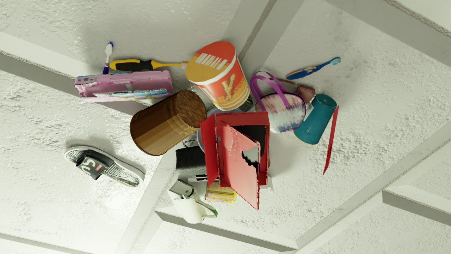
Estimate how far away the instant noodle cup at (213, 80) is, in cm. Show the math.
Edges: (205, 45), (229, 111)
Real span parallel to the image plane: about 16.3 cm
Apparent span = sqrt((229 - 205)^2 + (111 - 45)^2) = 70 px
Focal length: about 320 px
Depth = focal length * real span / apparent span = 320 * 16.3 / 70 = 74.5 cm
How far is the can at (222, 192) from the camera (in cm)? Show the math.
Edges: (205, 193), (236, 193)
Real span parallel to the image plane: about 10.5 cm
Apparent span = 236 - 205 = 31 px
Depth = focal length * real span / apparent span = 320 * 10.5 / 31 = 108.4 cm
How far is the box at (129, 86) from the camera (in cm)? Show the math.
Edges: (76, 88), (171, 81)
Real span parallel to the image plane: about 23.8 cm
Apparent span = sqrt((171 - 76)^2 + (88 - 81)^2) = 95 px
Depth = focal length * real span / apparent span = 320 * 23.8 / 95 = 80.2 cm
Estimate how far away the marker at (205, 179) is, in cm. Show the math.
Edges: (187, 179), (217, 178)
Real span parallel to the image plane: about 10.1 cm
Apparent span = sqrt((217 - 187)^2 + (179 - 178)^2) = 30 px
Depth = focal length * real span / apparent span = 320 * 10.1 / 30 = 107.7 cm
